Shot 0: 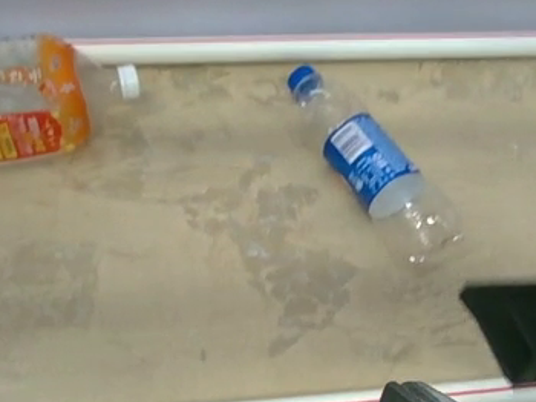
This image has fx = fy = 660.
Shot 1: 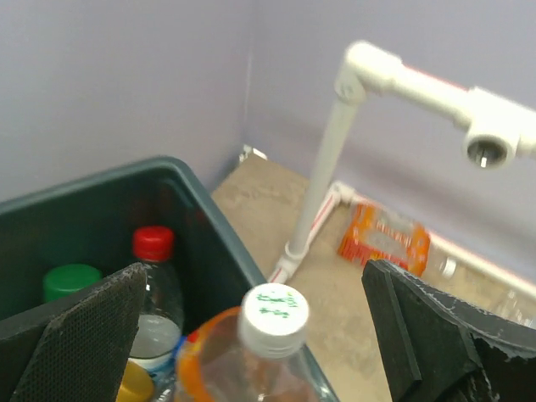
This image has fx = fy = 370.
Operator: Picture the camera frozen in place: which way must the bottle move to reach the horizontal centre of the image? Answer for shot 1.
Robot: Right
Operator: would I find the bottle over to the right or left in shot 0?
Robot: Right
